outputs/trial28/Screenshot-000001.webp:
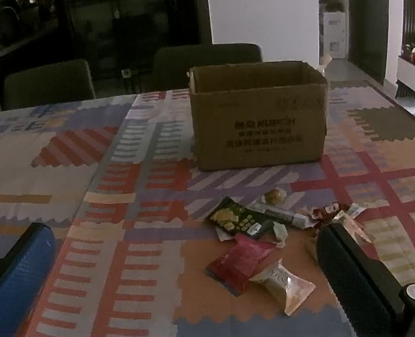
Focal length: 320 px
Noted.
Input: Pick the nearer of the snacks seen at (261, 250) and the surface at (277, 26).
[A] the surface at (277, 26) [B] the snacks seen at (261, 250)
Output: [B] the snacks seen at (261, 250)
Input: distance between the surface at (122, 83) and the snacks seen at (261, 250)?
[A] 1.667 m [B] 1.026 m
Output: [A] 1.667 m
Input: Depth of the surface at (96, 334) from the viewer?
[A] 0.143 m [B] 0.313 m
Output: [B] 0.313 m
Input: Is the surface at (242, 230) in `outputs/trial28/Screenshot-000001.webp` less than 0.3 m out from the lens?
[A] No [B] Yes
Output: [A] No
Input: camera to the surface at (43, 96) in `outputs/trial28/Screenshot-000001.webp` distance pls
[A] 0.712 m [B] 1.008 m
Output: [B] 1.008 m
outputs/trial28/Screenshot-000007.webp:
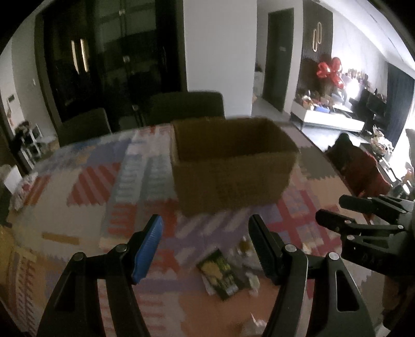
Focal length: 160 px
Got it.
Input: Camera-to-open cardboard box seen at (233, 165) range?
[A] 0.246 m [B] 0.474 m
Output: [A] 0.246 m
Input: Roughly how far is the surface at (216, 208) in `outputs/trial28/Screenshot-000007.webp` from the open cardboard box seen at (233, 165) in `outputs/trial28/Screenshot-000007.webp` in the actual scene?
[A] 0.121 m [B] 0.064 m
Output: [A] 0.121 m
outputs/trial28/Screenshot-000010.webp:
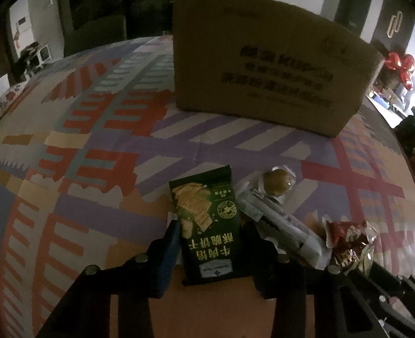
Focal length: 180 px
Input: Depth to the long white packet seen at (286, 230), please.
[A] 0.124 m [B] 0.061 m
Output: [A] 0.124 m
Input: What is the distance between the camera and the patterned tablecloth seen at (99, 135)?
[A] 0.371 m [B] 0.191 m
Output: [B] 0.191 m
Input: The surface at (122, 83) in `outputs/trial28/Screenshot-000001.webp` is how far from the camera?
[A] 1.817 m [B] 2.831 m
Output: [A] 1.817 m
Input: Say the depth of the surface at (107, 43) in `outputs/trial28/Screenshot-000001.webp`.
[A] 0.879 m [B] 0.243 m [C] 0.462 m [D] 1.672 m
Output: [D] 1.672 m
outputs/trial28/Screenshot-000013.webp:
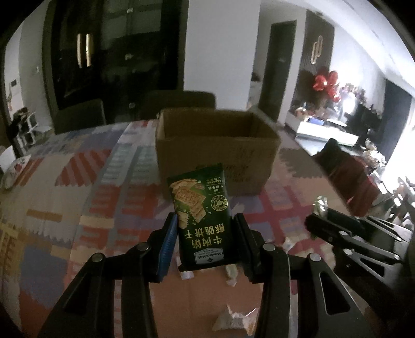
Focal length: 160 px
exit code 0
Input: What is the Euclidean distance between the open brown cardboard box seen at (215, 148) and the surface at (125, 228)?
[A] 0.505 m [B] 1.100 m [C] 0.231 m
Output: [C] 0.231 m
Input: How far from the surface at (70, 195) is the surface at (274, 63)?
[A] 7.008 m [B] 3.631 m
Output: [B] 3.631 m
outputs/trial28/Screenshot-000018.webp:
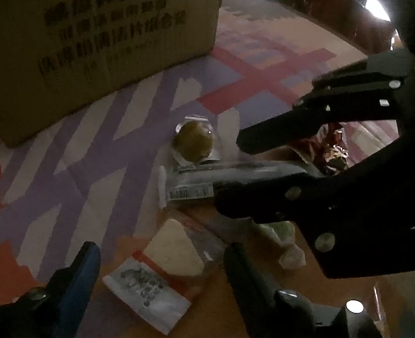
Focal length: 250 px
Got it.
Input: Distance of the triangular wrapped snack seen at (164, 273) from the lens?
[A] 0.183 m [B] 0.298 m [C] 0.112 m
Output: [C] 0.112 m
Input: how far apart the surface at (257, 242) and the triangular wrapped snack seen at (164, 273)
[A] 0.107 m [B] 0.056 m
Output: [B] 0.056 m
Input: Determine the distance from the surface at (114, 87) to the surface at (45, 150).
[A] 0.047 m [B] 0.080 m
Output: [B] 0.080 m
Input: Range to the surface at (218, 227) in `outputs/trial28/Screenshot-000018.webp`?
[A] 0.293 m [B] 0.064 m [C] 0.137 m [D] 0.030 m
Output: [C] 0.137 m
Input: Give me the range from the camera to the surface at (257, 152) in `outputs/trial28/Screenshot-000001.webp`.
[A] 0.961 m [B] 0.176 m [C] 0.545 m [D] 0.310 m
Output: [C] 0.545 m
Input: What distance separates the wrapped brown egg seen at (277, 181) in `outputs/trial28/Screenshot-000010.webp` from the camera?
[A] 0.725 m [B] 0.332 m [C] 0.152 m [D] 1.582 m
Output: [C] 0.152 m
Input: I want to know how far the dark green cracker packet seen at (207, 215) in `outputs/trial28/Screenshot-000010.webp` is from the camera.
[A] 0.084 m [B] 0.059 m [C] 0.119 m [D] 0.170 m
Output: [C] 0.119 m
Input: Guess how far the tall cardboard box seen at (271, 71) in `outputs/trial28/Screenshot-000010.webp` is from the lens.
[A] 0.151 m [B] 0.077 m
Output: [A] 0.151 m
